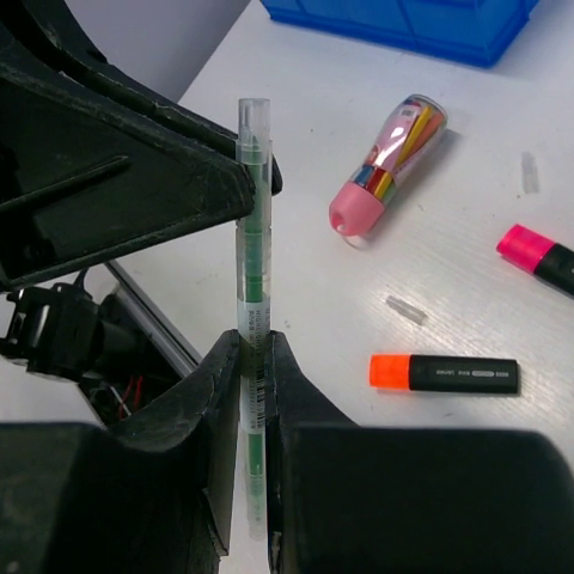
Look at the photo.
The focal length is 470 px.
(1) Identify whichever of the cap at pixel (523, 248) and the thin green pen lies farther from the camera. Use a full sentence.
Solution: Out of the cap at pixel (523, 248) and the thin green pen, the one further from the camera is the cap.
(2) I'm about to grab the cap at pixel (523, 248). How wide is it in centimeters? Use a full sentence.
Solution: The real-world width of the cap at pixel (523, 248) is close to 3 cm.
